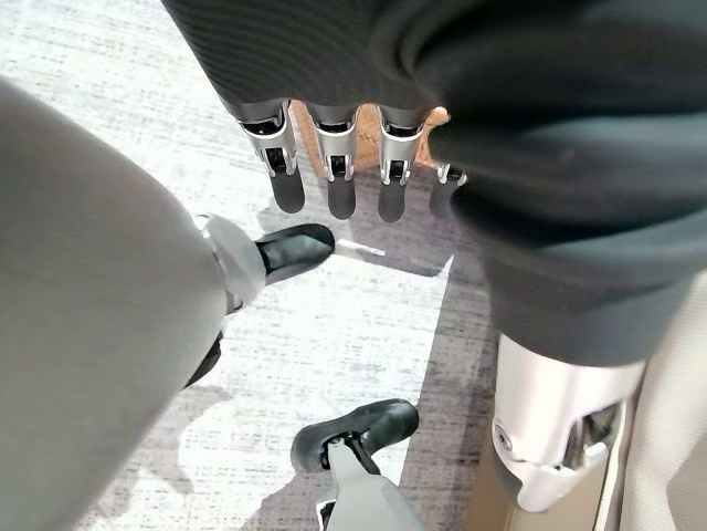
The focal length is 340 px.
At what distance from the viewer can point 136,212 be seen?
0.399 ft

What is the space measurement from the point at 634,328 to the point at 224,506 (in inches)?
25.36

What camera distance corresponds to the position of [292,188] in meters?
0.166

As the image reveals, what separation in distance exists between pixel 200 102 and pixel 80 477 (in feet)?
1.846

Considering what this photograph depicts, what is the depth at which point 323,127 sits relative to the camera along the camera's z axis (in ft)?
0.500

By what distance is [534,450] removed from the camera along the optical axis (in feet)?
0.322

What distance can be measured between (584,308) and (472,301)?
55.8 centimetres

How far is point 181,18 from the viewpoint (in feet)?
0.214

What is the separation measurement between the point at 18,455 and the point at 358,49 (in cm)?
12.5

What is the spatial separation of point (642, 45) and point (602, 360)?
56mm

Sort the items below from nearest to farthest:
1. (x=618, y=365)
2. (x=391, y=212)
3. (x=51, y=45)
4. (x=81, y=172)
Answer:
(x=618, y=365) → (x=81, y=172) → (x=391, y=212) → (x=51, y=45)

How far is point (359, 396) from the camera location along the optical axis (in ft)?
1.873

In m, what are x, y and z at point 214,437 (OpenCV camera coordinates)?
(-0.228, 0.237, 0.541)

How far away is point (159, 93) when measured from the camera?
0.520 metres

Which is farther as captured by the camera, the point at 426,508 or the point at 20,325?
the point at 426,508

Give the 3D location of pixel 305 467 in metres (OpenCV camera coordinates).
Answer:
(-0.089, 0.289, 0.552)

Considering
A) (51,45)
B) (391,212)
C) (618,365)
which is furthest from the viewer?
(51,45)

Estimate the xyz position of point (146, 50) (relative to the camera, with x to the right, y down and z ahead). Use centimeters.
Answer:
(-32.3, -35.3, 52.0)

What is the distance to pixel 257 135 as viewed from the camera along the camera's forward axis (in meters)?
0.119

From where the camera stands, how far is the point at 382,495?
0.344 meters

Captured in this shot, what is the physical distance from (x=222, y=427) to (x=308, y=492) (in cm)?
17.5

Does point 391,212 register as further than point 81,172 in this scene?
Yes

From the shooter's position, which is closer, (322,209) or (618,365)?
(618,365)
